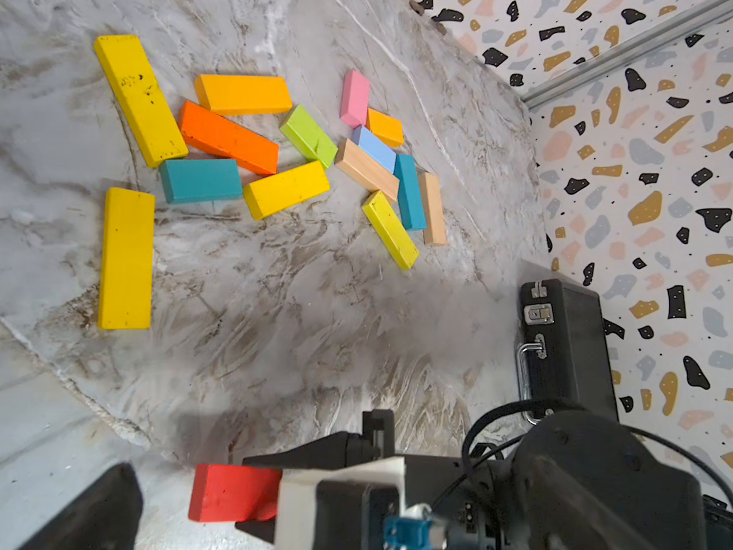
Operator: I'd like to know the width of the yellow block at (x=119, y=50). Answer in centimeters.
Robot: Approx. 3.1 centimeters
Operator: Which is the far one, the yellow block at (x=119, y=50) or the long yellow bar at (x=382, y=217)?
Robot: The long yellow bar
